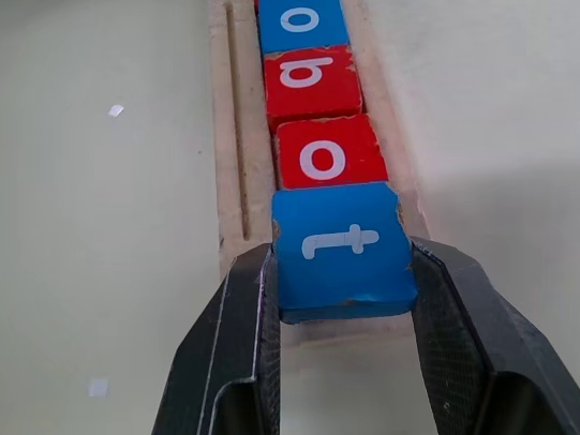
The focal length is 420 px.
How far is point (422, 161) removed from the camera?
137 millimetres

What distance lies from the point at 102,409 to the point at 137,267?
40mm

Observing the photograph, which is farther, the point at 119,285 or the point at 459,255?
the point at 119,285

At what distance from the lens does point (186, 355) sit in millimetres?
62

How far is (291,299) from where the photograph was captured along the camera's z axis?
3.52 inches

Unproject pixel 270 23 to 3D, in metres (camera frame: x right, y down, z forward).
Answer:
(-0.007, -0.070, 0.155)

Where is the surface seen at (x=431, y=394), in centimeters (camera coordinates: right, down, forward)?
(2.7, 3.3, 7.8)

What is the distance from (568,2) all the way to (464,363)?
0.17m

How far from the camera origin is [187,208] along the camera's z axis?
135 millimetres

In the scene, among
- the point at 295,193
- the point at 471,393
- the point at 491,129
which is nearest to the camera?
the point at 471,393

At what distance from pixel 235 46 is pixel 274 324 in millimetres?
118

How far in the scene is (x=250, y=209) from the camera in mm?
130

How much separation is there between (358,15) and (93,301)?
140 mm

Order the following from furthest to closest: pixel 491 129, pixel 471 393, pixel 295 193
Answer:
pixel 491 129
pixel 295 193
pixel 471 393

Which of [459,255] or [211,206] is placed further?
[211,206]

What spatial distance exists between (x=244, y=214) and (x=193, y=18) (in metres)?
0.10

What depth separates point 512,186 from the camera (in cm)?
13.0

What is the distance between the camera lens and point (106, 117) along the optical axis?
0.510 feet

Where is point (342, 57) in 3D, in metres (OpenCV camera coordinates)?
(0.018, -0.054, 0.144)

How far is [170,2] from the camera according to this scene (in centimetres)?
18.2

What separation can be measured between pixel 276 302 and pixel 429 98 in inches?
4.01

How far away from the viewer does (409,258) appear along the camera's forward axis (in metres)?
0.09
